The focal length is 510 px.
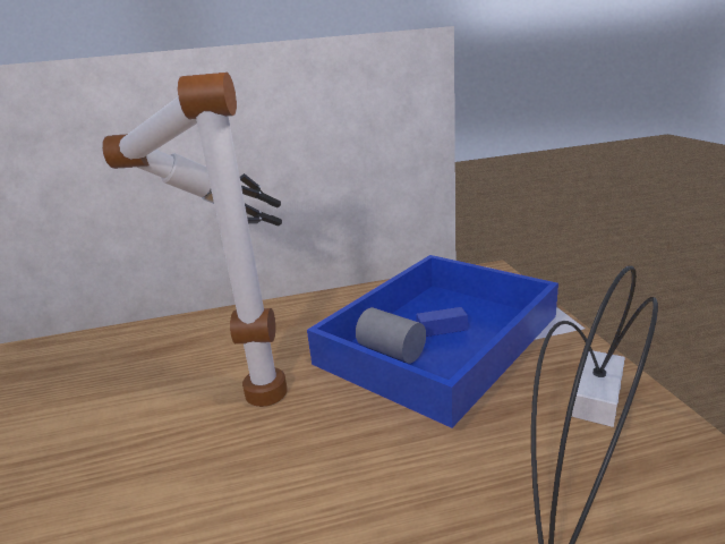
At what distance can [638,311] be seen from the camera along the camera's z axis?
2.189 ft

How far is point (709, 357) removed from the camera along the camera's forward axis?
212.7 cm

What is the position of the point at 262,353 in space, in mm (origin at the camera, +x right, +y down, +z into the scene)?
(-161, 130, 823)

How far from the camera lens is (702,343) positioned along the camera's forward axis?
2218mm

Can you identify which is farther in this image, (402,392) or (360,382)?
(360,382)

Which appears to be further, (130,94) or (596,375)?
(130,94)

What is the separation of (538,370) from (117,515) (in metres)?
0.566

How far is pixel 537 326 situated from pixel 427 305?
0.244 m

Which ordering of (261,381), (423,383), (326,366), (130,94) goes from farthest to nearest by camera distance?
(130,94) > (326,366) > (261,381) > (423,383)

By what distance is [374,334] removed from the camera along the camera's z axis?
915 millimetres

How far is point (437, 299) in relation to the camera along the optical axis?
113.6cm

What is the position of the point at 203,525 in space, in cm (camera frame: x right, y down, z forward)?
(-20.0, 31.9, 64.3)

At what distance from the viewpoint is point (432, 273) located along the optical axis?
118.9cm

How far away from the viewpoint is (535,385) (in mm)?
545

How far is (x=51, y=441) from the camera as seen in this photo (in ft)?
2.665

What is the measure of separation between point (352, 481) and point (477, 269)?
56.7 centimetres

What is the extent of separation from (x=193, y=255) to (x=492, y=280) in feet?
2.879
